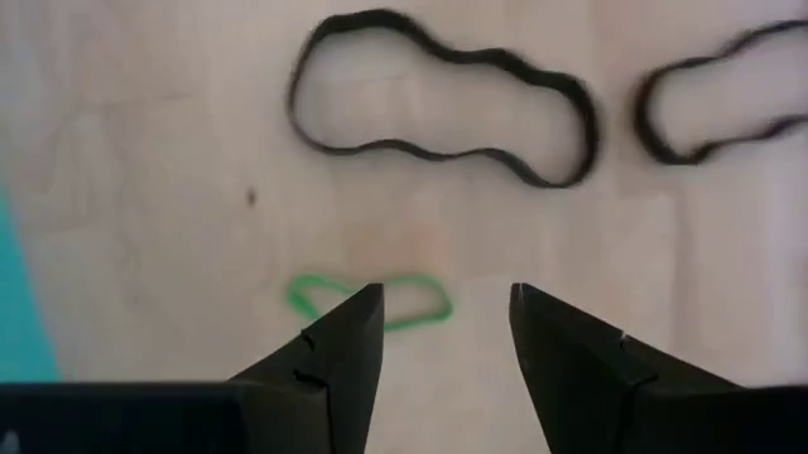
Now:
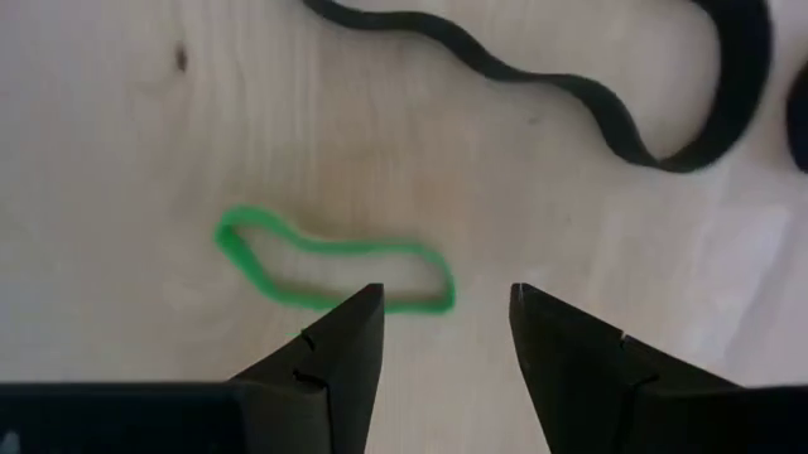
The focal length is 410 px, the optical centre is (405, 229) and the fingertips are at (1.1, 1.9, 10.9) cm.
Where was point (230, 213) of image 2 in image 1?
[295, 280]
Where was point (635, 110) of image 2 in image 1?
[530, 157]
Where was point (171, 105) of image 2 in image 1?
[249, 224]
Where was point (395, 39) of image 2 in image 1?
[373, 156]
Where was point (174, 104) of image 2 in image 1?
[251, 222]
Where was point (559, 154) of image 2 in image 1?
[492, 196]
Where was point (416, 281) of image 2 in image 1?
[422, 301]
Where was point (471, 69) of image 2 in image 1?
[423, 160]
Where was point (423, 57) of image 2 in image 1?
[391, 162]
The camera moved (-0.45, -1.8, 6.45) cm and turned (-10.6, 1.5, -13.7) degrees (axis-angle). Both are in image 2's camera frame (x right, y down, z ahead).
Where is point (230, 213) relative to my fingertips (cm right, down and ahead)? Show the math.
Same point in image 1: (295, 280)
Lens distortion: small
With the camera's turn undone = (295, 280) rotated by (10.6, -1.5, 13.7) degrees = (284, 176)
Shift in x = 284 - 230 = 54 px
Pixels from centre = 284 - 405 = -121 px
Depth = (focal length * move right - pixels from centre * move ahead) / shift = (410 * (-0.45) - (-121) * 6.45) / 54 = (-184.5 - (-780.45)) / 54 = 595.95 / 54 = 11.0 cm
Right of the camera = (x - centre x) * depth / focal length = (230 - 405) * 11.0 / 410 = -4.7 cm
Down from the camera = (y - centre y) * depth / focal length = (213 - 229) * 11.0 / 410 = -0.4 cm
Offset = (right, down, depth) - fingertips = (-4.7, -0.4, 11.0) - (1.1, 1.9, 10.9) = (-5.8, -2.3, 0.1) cm
Between the fingers? no
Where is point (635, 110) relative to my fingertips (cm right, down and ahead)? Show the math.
Same point in image 1: (530, 157)
Lens distortion: small
With the camera's turn undone = (530, 157) rotated by (10.6, -1.5, 13.7) degrees = (547, 109)
Shift in x = 547 - 635 = -88 px
Pixels from centre = 547 - 405 = 142 px
Depth = (focal length * move right - pixels from centre * move ahead) / shift = (410 * (-0.45) - 142 * 6.45) / (-88) = (-184.5 - 915.9) / (-88) = -1100.4 / (-88) = 12.5 cm
Right of the camera = (x - centre x) * depth / focal length = (635 - 405) * 12.5 / 410 = 7.0 cm
Down from the camera = (y - centre y) * depth / focal length = (110 - 229) * 12.5 / 410 = -3.6 cm
Offset = (right, down, depth) - fingertips = (7.0, -3.6, 12.5) - (1.1, 1.9, 10.9) = (5.9, -5.5, 1.6) cm
Between the fingers? no
